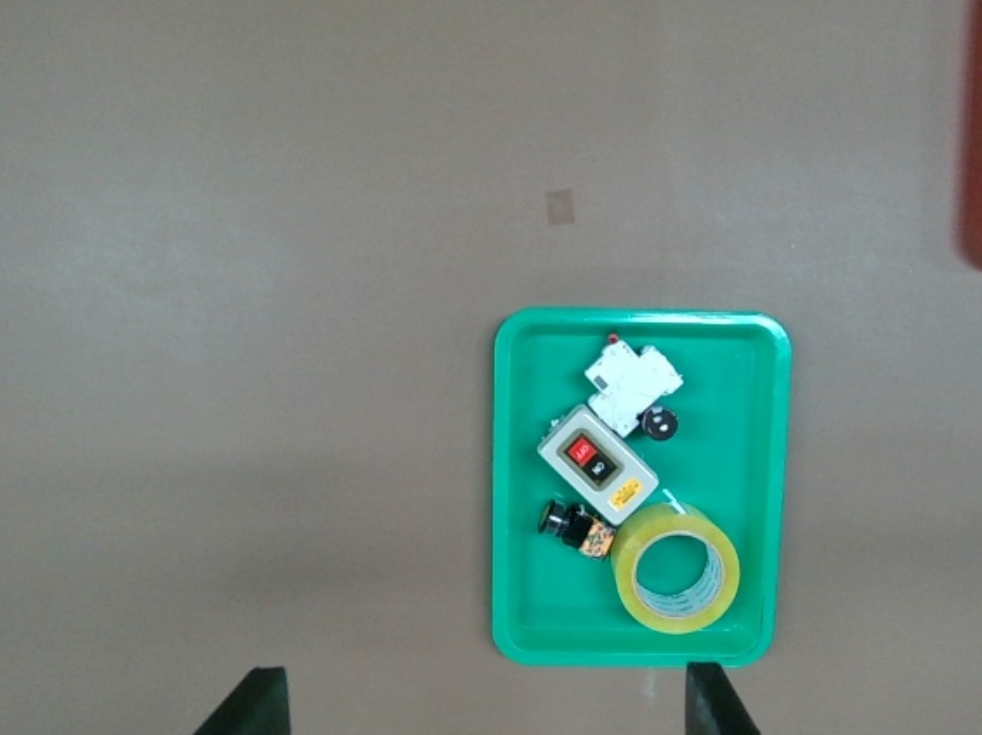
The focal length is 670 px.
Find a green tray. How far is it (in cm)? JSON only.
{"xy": [517, 503], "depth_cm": 62.8}
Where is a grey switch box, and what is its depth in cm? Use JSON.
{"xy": [599, 463], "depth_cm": 58.1}
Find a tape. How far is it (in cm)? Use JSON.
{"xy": [679, 578], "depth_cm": 64.8}
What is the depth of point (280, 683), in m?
0.15
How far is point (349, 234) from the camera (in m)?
0.61
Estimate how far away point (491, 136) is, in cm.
59.9
